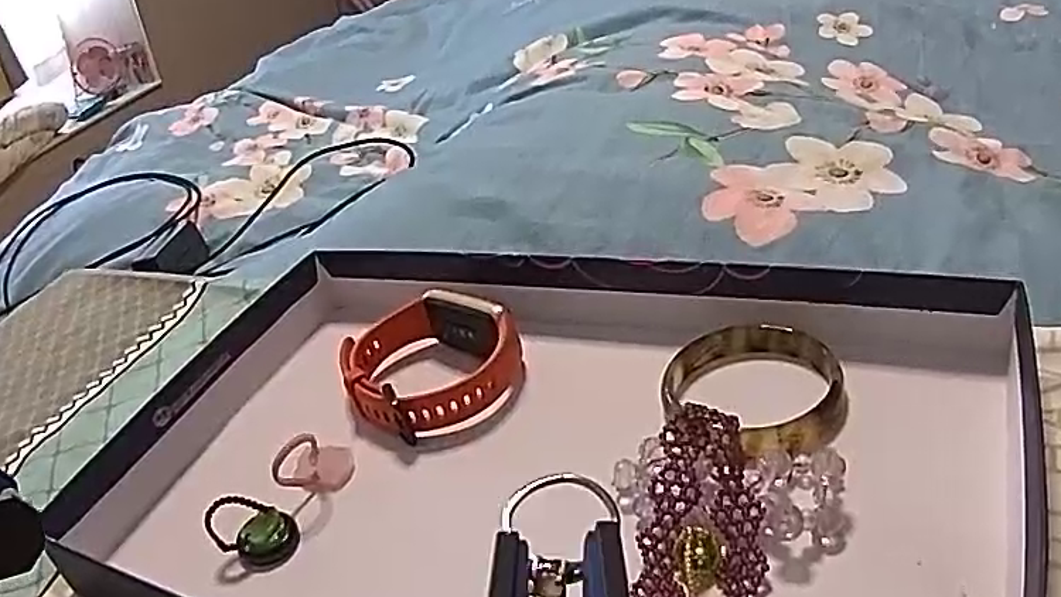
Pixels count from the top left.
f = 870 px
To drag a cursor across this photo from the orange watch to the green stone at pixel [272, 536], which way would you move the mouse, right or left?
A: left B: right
A

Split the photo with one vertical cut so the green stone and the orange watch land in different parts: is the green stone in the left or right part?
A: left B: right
A

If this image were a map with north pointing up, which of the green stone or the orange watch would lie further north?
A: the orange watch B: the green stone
A

